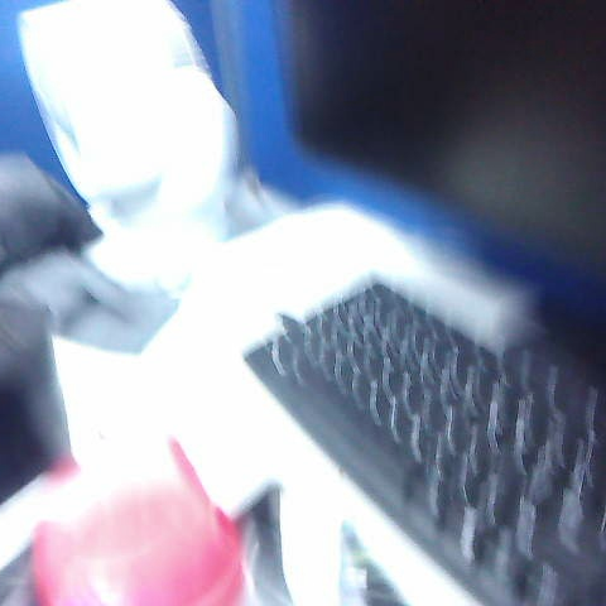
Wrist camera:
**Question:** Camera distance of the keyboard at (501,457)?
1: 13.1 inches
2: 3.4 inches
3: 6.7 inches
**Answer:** 1: 13.1 inches

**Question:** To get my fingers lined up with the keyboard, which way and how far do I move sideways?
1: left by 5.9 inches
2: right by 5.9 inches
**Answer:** 2: right by 5.9 inches

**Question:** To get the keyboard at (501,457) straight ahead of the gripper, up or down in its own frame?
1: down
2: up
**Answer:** 1: down

